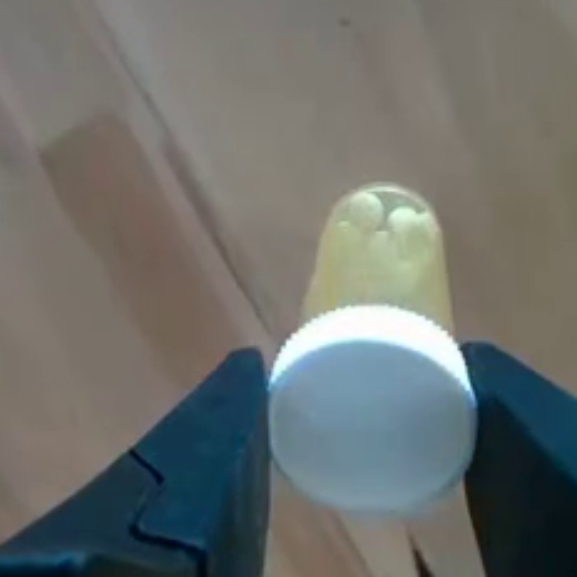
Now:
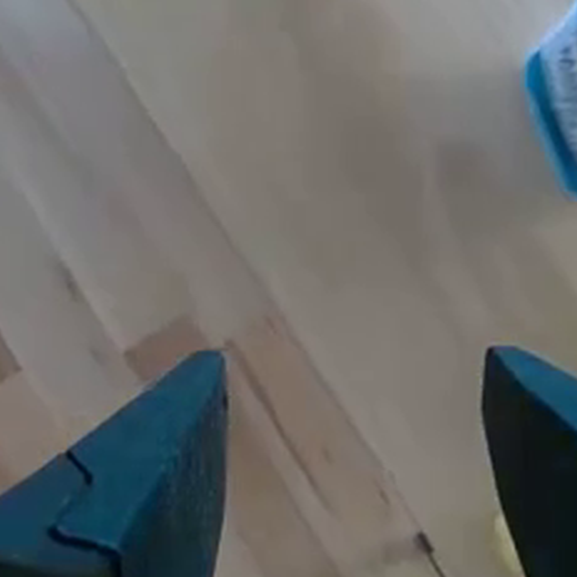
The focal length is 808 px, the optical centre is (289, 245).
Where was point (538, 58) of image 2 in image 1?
out of view
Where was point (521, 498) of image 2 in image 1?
on the gripper
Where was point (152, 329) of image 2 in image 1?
[73, 127]
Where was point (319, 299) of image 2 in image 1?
[207, 79]
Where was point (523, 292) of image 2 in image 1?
[518, 82]
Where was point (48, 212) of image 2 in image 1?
out of view
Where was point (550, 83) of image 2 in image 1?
out of view
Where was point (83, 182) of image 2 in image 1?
out of view
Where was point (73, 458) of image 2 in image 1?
on the gripper
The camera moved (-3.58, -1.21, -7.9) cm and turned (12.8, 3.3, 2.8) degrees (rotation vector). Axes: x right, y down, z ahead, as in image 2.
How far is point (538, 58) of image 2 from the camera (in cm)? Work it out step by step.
In image 1: out of view, so can't triangulate
Depth by eye ≈ 23.8 cm
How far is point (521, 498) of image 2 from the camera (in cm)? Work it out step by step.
In image 1: it moves with the camera, so can't triangulate
Depth by eye ≈ 9.3 cm
